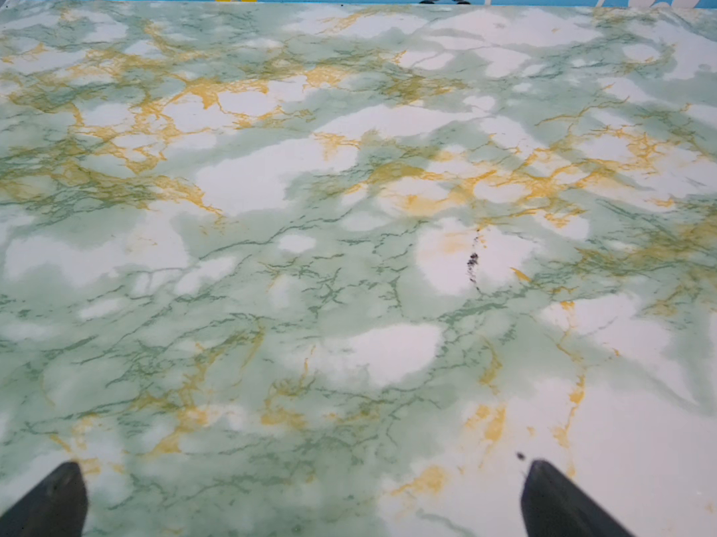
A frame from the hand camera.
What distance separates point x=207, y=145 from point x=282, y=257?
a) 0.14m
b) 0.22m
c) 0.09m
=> c) 0.09m
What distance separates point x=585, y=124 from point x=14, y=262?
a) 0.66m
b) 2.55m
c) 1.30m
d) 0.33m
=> d) 0.33m
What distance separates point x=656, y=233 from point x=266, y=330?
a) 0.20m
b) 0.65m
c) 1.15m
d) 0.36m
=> a) 0.20m
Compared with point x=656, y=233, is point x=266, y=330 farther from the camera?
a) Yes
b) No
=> b) No
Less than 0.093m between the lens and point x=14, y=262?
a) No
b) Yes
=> a) No
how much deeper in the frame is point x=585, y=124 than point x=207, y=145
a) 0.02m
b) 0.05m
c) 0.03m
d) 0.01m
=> b) 0.05m
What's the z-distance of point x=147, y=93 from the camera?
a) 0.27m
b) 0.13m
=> a) 0.27m
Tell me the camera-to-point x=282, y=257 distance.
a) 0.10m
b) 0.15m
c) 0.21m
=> c) 0.21m
